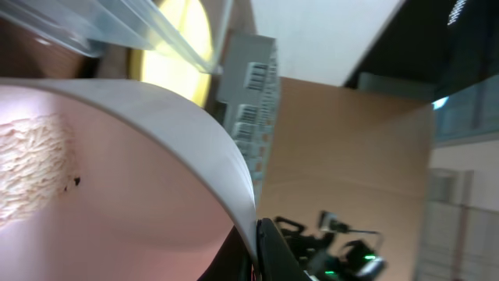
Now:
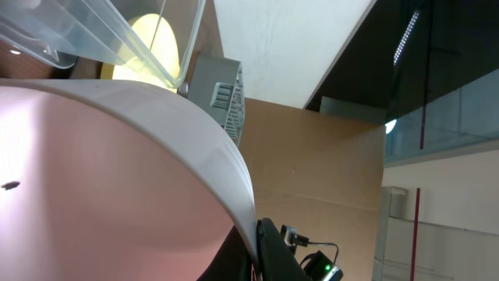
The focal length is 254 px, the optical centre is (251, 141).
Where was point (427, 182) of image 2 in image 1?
[482, 164]
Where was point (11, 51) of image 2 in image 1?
[35, 39]
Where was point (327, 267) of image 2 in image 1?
[367, 256]
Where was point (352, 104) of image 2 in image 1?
[397, 81]
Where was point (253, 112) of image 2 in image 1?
[289, 92]
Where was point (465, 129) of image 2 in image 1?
out of view
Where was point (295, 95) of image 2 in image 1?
[332, 72]
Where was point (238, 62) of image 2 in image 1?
[273, 39]
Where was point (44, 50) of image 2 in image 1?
[72, 37]
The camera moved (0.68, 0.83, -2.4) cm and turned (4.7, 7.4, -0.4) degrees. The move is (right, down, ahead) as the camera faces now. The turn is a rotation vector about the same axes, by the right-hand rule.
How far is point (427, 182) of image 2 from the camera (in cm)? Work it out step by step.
Match in image 1: (482, 164)
Lens distortion: small
Without the rotation = (482, 164) rotated by (-4.7, -7.4, 0.4) degrees = (430, 183)
Parallax in x = 430 - 427 = 3 px, too small to triangulate
Estimated depth ~ 241.1 cm
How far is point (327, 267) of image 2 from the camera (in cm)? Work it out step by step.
Match in image 1: (367, 256)
Lens distortion: small
Without the rotation = (367, 256) rotated by (-4.7, -7.4, 0.4) degrees = (332, 276)
Parallax in y = 276 - 267 = 9 px, too small to triangulate
Estimated depth ~ 54.9 cm
